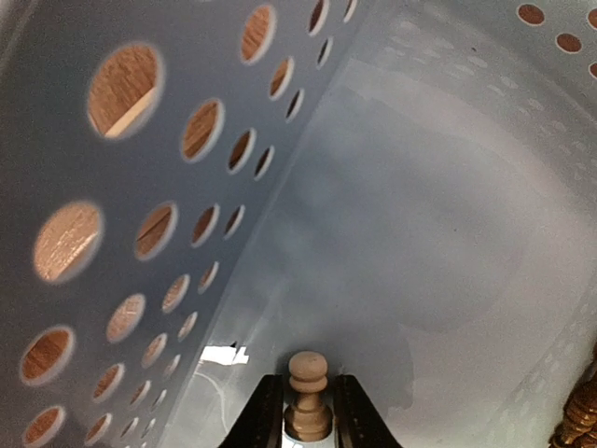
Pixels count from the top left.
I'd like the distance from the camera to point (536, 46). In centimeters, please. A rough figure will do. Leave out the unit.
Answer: 7
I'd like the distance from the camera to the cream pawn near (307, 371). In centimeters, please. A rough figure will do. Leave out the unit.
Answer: 8
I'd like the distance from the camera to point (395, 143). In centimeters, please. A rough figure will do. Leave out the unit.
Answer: 9
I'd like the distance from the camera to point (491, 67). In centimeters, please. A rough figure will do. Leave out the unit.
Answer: 8
